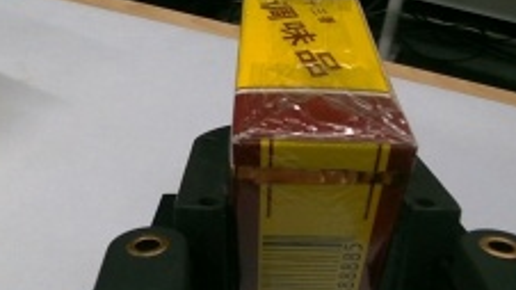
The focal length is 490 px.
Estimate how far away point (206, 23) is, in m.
0.474
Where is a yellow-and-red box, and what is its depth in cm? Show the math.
Pixel: (323, 158)
Edge pixels: (236, 199), (400, 199)
Span in pixels = 400 − 236 = 164 px
Actual span ≈ 2.5 cm
Distance = focal length × actual span / span in pixels = 490 × 2.5 / 164 = 7.5 cm
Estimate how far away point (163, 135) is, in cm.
30.8
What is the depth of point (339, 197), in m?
0.074
